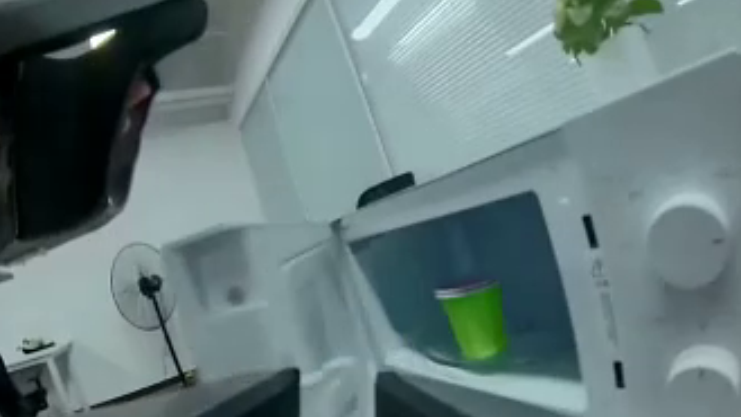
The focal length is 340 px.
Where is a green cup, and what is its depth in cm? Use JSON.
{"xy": [471, 321], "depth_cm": 33.2}
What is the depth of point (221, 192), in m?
3.457
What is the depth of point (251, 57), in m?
2.790
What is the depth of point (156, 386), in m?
2.817
